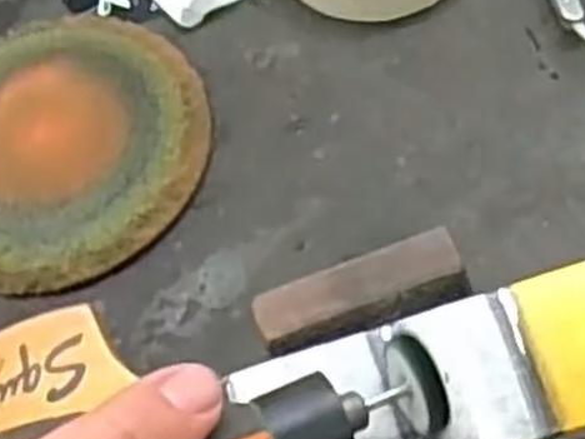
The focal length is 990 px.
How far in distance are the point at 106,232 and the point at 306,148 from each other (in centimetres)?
8.0

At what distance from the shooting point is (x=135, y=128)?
0.385 metres

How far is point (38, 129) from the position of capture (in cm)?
39.0

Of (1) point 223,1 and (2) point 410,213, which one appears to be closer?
(2) point 410,213

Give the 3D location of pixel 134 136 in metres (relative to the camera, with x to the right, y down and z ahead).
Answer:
(-0.059, -0.031, 0.384)

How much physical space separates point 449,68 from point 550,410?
0.171 m

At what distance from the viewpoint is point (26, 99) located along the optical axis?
398mm

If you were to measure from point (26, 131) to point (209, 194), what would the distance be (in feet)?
0.244

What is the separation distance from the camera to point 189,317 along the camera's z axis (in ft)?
1.185

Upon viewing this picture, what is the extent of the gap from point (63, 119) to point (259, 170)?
3.05 inches

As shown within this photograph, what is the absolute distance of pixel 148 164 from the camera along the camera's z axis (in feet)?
1.244

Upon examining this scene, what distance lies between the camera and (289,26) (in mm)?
409

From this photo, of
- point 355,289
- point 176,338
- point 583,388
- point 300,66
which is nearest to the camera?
point 583,388

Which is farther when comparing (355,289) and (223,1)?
(223,1)

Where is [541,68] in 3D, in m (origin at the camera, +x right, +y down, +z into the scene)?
(0.098, -0.060, 0.382)

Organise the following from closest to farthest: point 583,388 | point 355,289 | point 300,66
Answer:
1. point 583,388
2. point 355,289
3. point 300,66

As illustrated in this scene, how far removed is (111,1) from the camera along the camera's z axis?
16.96 inches

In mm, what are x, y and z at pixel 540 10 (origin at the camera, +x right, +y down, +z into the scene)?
(101, -85, 393)

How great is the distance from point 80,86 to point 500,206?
17.0 cm

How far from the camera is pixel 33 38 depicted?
16.39 inches

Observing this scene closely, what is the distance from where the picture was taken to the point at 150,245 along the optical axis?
37.3 centimetres

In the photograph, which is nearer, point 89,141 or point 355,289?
point 355,289

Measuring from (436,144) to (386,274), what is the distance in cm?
9.7
